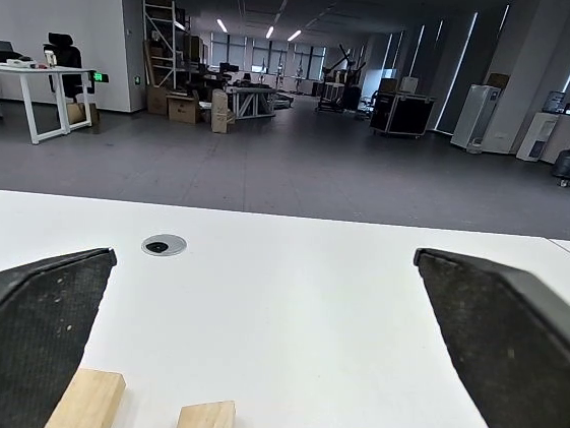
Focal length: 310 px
**Say which is more distant from the camera: the surface at [413, 371] or the surface at [82, 401].**
surface at [413, 371]

**Can you estimate how far the surface at [64, 411] is from the surface at [56, 322] (inches)? Just the number.**
6.5

**What's the camera depth reading for the surface at [270, 221] (inches)? Just the number.**
20.0

